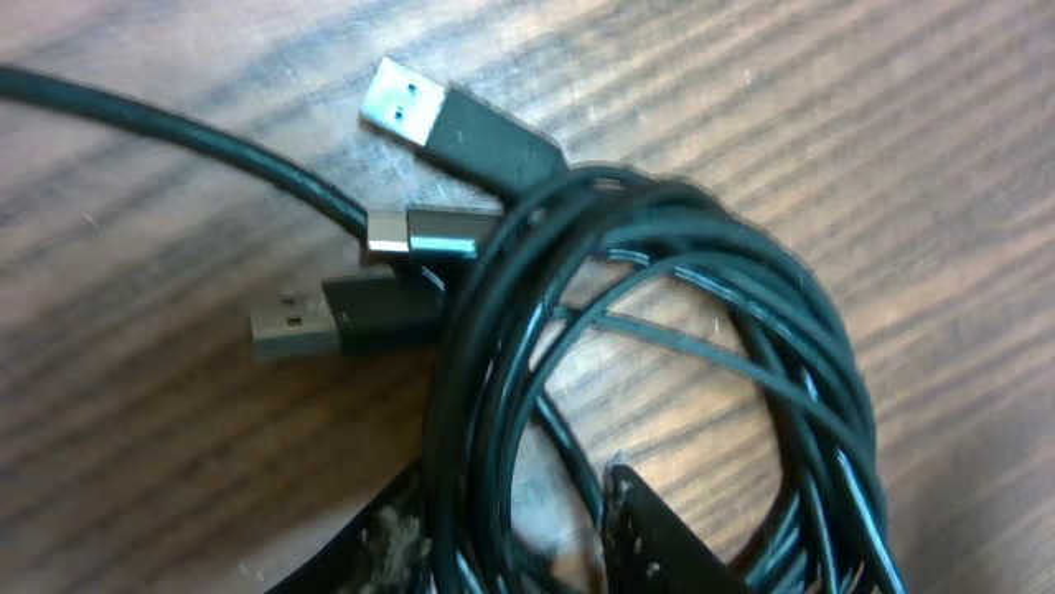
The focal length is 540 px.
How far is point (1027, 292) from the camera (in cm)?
15.7
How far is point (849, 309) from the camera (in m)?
0.139
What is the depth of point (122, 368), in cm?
9.4
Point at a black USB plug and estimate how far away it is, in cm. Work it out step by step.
Location: (467, 137)
Opposite edges: (371, 85), (545, 180)
Apparent span = √((545 - 371)² + (180 - 85)²) = 198 px
Physical span ≈ 3.8 cm
Distance from the camera = focal length · physical span / apparent span = 540 · 3.8 / 198 = 10.4 cm
